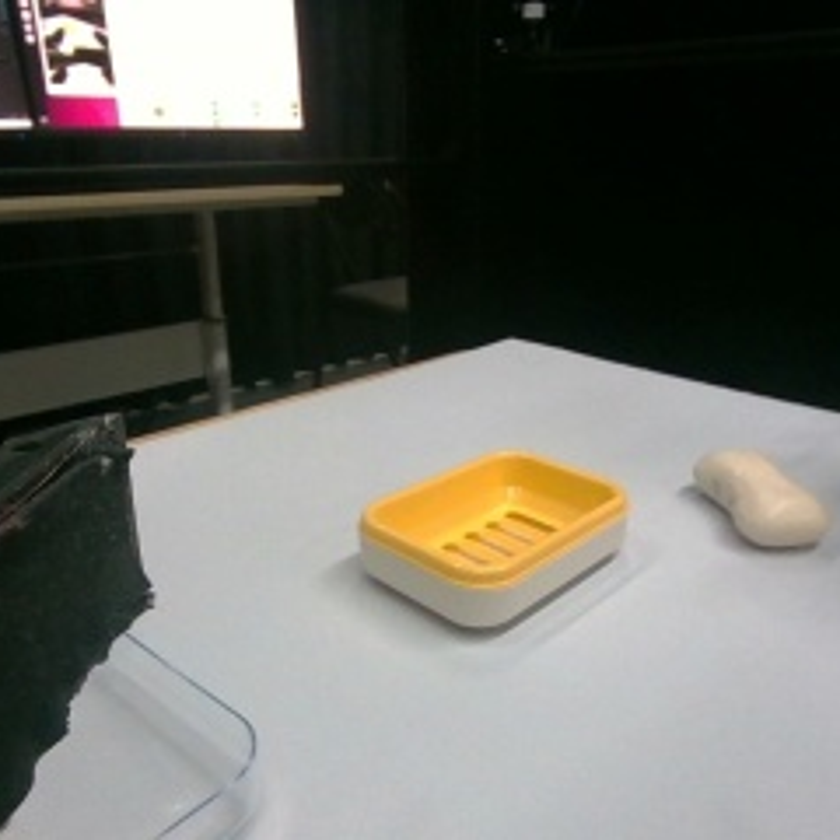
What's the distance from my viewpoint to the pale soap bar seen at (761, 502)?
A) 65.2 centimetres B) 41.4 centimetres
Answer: B
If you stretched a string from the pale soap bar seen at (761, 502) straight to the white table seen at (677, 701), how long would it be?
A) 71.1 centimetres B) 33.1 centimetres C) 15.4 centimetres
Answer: C
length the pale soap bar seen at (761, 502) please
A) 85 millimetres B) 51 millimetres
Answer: A
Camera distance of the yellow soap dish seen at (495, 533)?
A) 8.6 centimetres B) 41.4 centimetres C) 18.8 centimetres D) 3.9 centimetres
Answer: B
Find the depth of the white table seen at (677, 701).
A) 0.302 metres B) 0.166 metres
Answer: A
